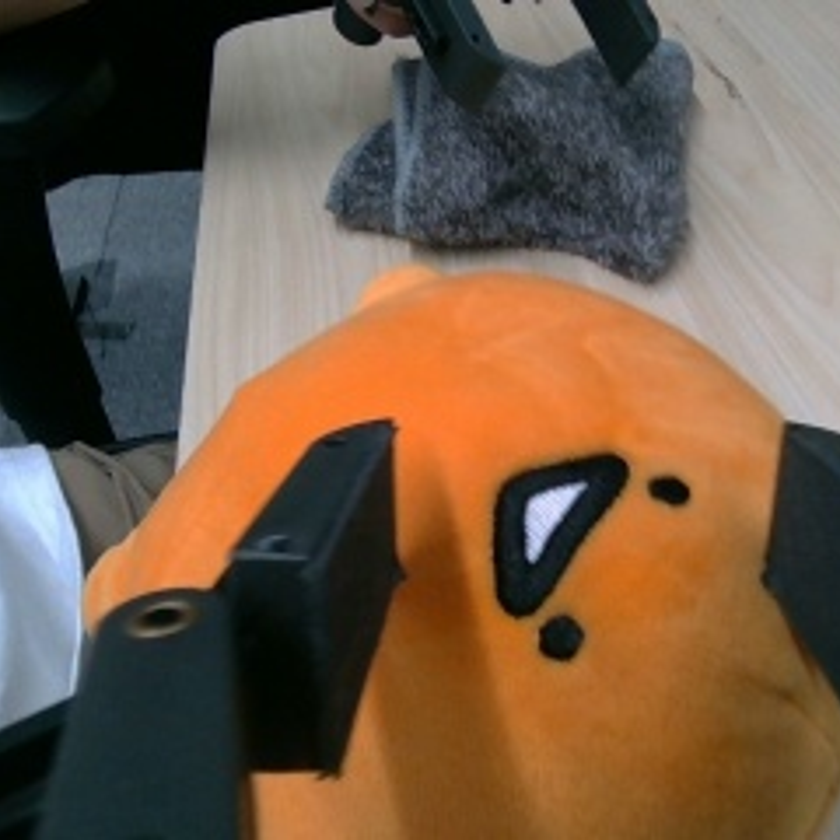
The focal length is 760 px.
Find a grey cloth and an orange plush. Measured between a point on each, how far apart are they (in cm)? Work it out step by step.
Grey cloth: at (551, 169), depth ≈ 29.6 cm
Orange plush: at (600, 701), depth ≈ 9.4 cm
Offset across the image ≈ 13.3 cm
Depth offset = 29.6 − 9.4 = 20.2 cm
Total distance = √(offset across the image² + depth offset²) = √(13.3² + 20.2²) = 24.2 cm
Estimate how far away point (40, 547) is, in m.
0.311
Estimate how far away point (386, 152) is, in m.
0.333
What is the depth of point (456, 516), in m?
0.112
